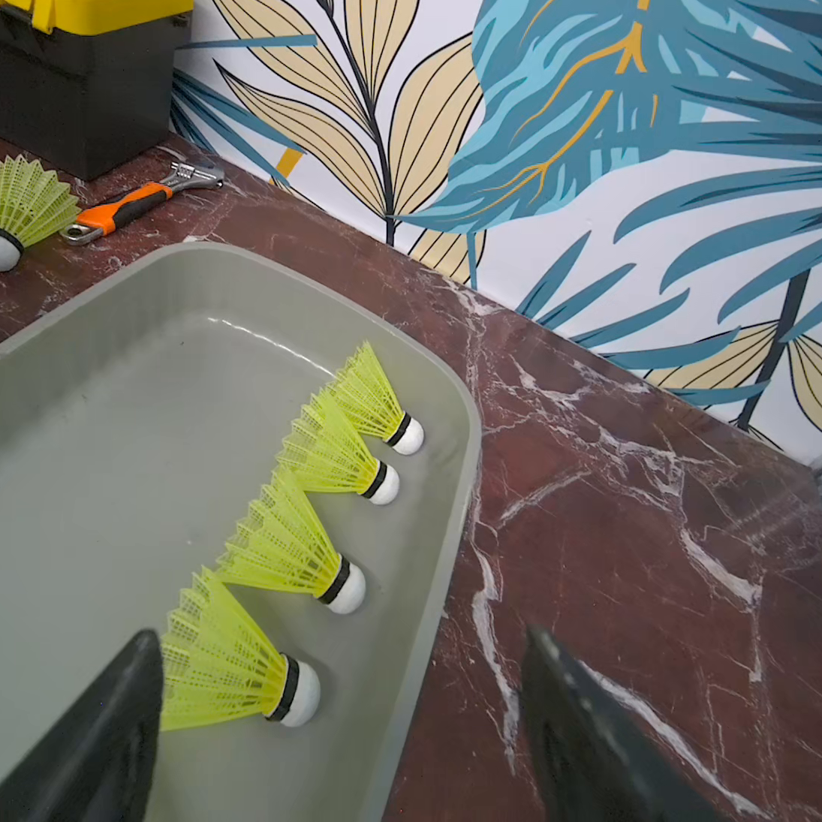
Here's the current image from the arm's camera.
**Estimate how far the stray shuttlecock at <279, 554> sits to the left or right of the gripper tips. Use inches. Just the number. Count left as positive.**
1.3

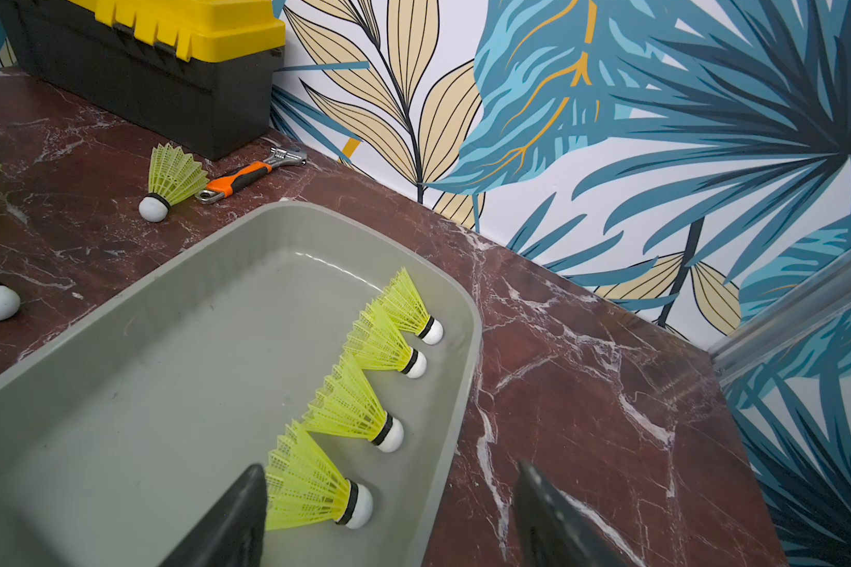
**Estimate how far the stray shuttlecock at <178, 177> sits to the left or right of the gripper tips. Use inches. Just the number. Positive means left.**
9.7

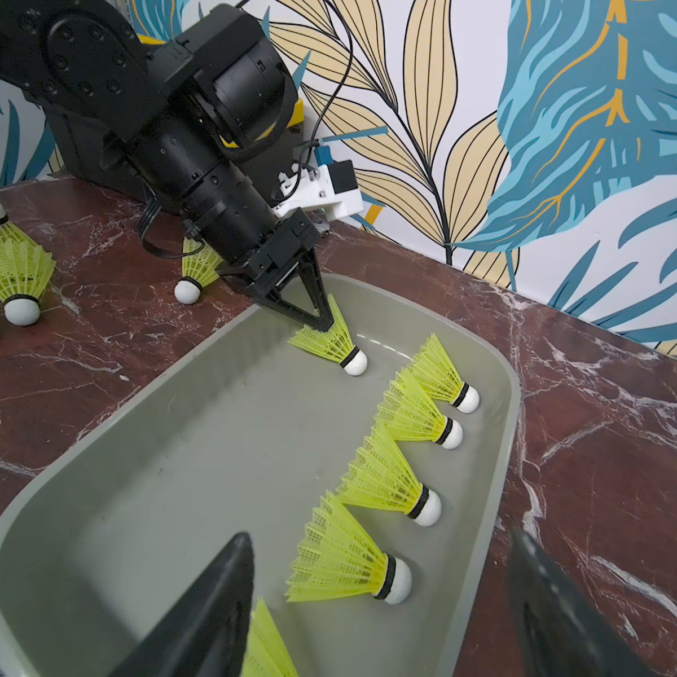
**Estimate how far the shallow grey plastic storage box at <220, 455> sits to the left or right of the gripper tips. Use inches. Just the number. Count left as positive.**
5.3

